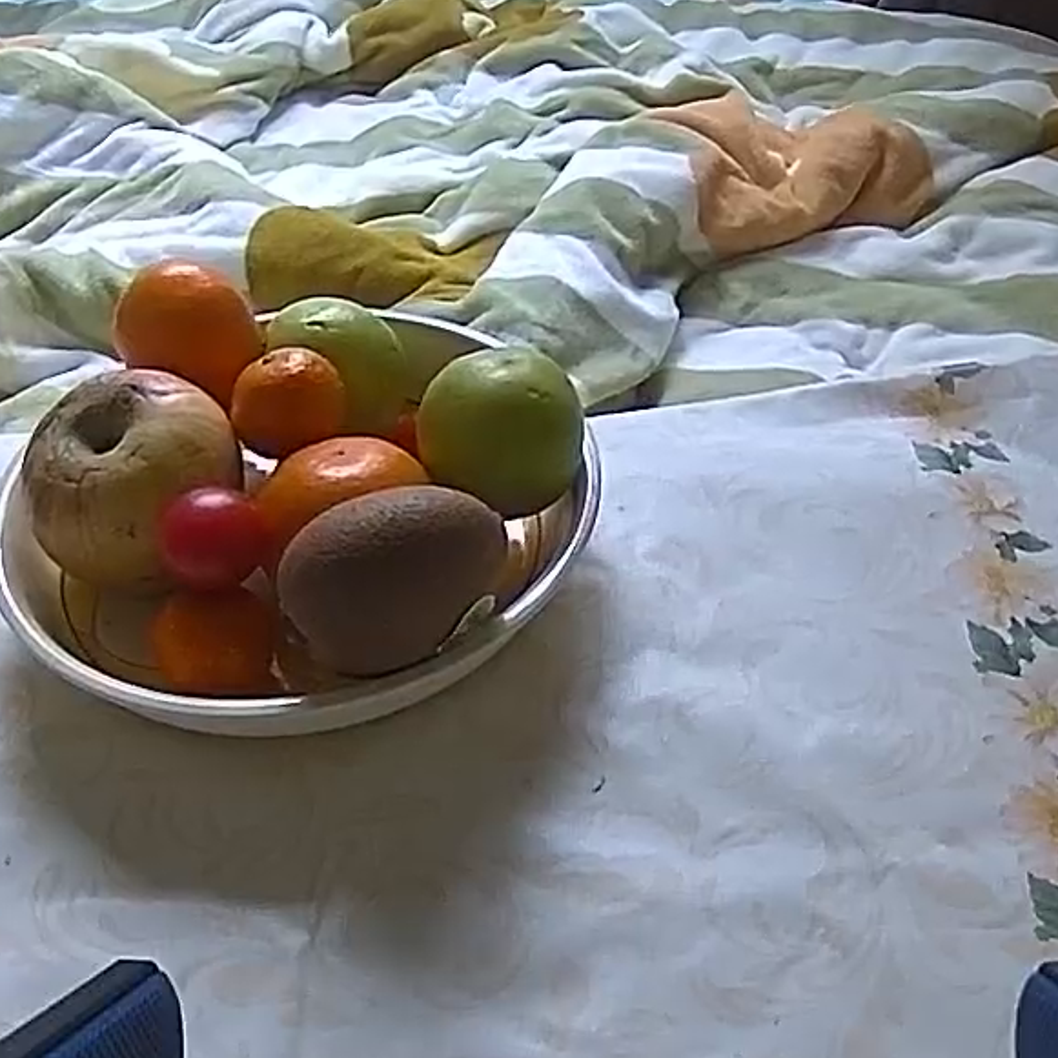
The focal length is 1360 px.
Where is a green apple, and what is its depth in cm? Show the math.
Position in the image: (503, 425)
Endpoints: (427, 386), (578, 462)
Size in the image = sqrt((578 - 427)**2 + (462 - 386)**2) = 169 px
Actual size ~ 5.2 cm
Distance = focal length * actual size / size in the image = 1360 * 5.2 / 169 = 41.8 cm
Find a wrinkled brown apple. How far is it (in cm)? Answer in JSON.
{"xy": [126, 474], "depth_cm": 37.7}
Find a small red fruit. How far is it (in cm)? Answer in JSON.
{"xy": [212, 538], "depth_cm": 36.9}
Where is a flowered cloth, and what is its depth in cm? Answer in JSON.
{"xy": [754, 665], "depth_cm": 41.0}
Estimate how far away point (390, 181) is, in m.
0.989
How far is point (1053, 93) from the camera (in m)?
1.076
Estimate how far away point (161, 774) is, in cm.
37.8
